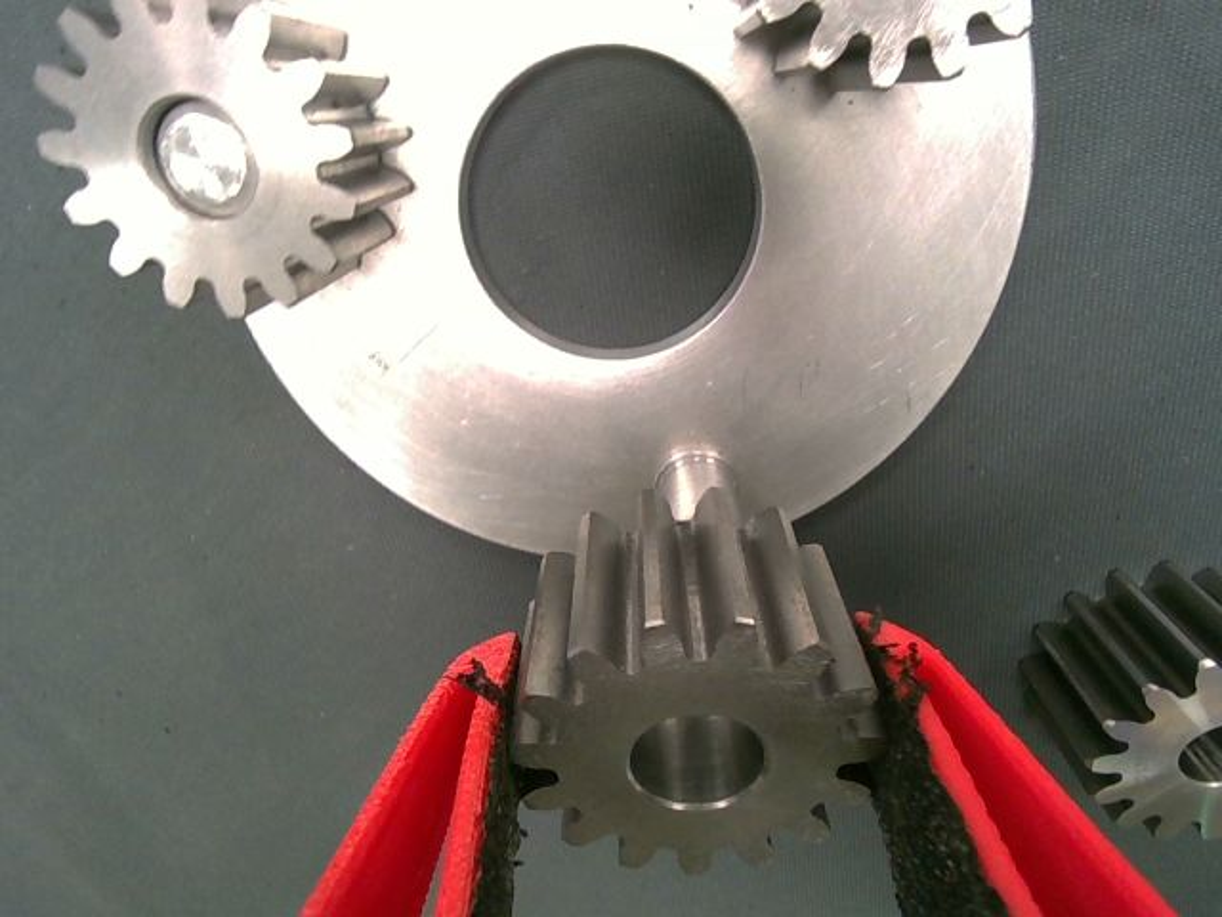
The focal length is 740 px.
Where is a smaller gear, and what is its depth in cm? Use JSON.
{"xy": [1121, 677], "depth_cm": 14.6}
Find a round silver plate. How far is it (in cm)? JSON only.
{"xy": [510, 430], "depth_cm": 14.0}
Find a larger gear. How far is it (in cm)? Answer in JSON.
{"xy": [231, 153], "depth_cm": 9.6}
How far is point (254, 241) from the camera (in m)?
0.099
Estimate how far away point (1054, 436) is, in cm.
14.6
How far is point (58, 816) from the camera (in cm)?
20.3
